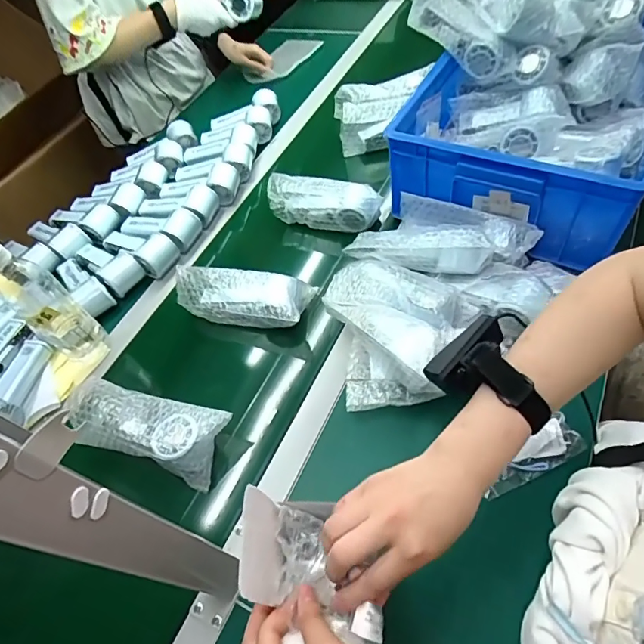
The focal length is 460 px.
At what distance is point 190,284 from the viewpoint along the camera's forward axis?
685 millimetres

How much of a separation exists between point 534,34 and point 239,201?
55.0cm

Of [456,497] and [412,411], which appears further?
[412,411]

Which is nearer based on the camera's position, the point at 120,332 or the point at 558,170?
the point at 558,170

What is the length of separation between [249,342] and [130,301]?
0.720ft

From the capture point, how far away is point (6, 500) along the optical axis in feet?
0.681

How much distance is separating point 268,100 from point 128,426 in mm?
730

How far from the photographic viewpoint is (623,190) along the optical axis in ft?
1.734

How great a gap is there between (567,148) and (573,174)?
152mm

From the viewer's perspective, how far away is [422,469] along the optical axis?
1.065ft

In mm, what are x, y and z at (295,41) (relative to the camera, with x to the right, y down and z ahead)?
(-69, -724, 1179)

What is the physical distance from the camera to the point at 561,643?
33.3 centimetres

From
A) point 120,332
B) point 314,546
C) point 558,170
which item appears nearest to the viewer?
point 314,546

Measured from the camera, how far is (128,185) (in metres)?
0.864

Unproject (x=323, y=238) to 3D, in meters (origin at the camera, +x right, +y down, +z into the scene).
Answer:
(0.002, -0.150, 0.821)

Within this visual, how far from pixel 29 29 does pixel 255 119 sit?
29.92 inches

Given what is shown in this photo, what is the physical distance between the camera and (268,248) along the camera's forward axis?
60.63 inches

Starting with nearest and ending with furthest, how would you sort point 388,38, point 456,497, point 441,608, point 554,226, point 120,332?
point 456,497
point 441,608
point 554,226
point 120,332
point 388,38

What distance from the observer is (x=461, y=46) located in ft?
2.360

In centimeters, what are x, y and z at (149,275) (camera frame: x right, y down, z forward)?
(-29.1, -7.8, 76.7)

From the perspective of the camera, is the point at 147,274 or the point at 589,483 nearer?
the point at 589,483

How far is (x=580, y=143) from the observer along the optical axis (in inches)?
26.11

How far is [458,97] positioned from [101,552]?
0.798 m
